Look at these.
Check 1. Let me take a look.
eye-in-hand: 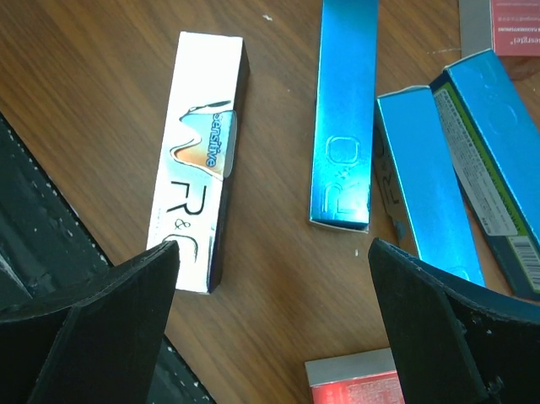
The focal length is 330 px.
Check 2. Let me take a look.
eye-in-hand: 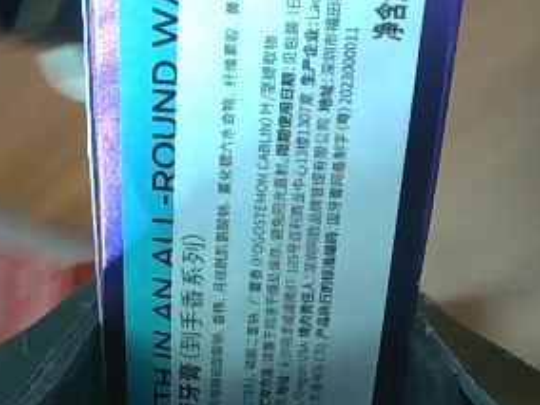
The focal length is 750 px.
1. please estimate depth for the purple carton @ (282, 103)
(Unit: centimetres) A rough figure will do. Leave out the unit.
9
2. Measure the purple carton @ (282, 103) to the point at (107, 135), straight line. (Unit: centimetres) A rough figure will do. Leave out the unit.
2
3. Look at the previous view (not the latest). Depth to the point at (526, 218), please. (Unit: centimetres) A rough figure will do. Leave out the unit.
22
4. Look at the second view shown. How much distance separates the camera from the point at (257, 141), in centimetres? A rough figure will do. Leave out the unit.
10
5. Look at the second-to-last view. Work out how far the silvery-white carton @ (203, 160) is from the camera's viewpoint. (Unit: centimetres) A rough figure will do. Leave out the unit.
23
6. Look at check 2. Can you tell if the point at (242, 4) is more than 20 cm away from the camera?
no
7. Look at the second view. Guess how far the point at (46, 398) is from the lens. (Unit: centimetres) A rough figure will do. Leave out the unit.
8
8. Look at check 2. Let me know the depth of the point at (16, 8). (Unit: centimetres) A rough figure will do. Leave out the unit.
31
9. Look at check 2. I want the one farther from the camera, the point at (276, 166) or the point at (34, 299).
point at (34, 299)
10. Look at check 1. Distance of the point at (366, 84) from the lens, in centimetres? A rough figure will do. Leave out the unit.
23
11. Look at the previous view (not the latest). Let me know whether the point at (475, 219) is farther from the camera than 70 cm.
no
